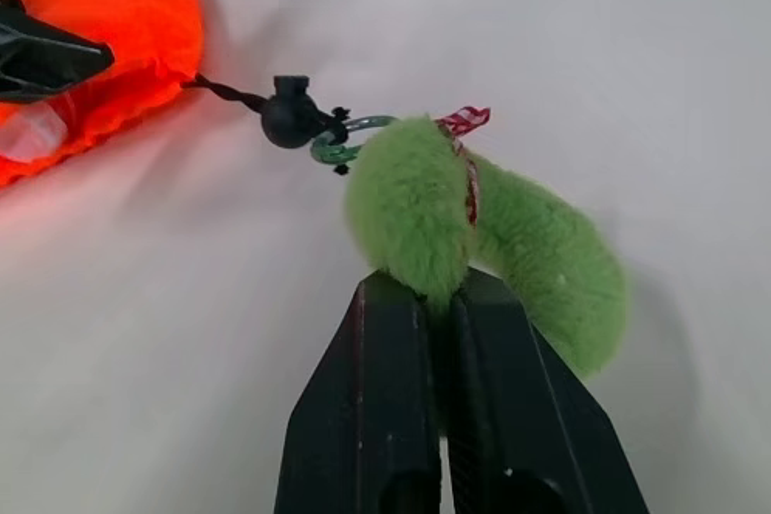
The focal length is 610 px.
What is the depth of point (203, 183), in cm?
21.9
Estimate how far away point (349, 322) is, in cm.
7.7
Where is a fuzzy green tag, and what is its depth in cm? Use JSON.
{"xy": [502, 240], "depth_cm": 10.6}
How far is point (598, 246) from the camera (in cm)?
11.0
